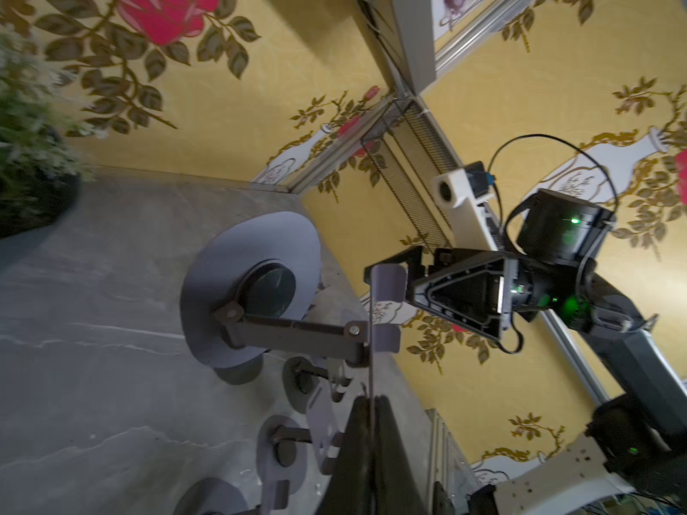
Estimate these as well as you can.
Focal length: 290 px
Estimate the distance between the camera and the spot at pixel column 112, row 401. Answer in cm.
27.6
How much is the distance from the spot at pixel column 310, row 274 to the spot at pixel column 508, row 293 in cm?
15.2
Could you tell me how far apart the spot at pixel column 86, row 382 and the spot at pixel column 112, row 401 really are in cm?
2.5
